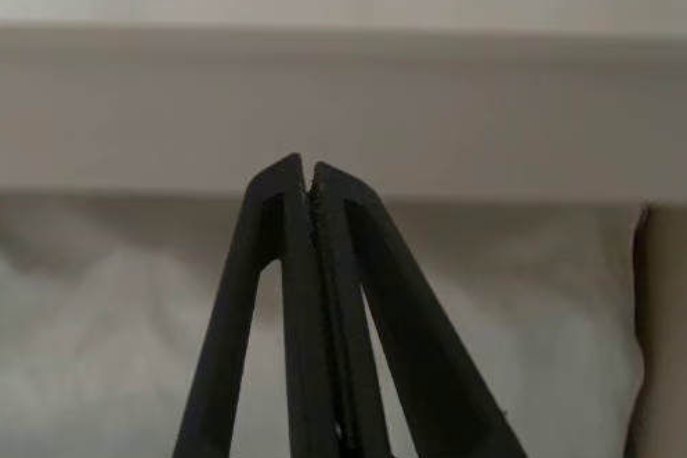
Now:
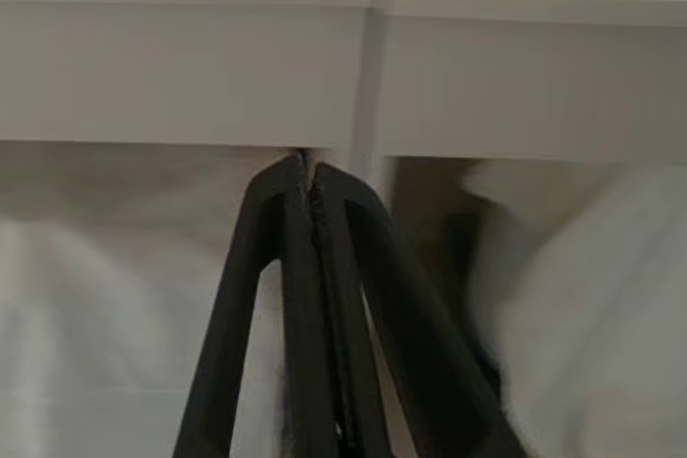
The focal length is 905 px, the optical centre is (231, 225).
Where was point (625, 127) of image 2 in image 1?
out of view
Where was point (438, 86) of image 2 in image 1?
out of view
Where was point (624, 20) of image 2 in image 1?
out of view
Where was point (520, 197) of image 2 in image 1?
out of view
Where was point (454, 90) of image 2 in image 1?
out of view
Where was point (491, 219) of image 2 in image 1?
out of view
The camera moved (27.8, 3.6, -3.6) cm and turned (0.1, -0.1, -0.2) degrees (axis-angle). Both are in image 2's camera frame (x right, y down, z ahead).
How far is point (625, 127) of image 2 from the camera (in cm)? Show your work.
Match in image 1: out of view, so can't triangulate
Estimated depth: about 46.5 cm
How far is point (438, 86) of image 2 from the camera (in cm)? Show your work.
Match in image 1: out of view, so can't triangulate
Estimated depth: about 45.6 cm
